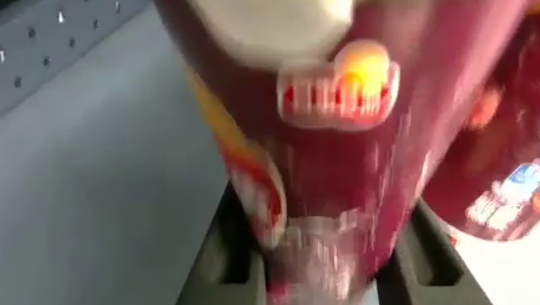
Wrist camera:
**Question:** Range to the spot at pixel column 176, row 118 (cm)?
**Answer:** Roughly 27.0 cm

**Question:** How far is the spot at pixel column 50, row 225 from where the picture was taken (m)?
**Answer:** Roughly 0.225 m

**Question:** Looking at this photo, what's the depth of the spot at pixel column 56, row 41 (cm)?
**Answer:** Roughly 29.7 cm

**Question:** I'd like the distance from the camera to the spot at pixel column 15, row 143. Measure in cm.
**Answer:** Roughly 25.4 cm

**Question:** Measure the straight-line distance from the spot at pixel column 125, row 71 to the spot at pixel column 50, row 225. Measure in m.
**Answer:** Roughly 0.118 m

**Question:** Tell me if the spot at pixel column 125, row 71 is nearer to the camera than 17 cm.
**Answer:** No

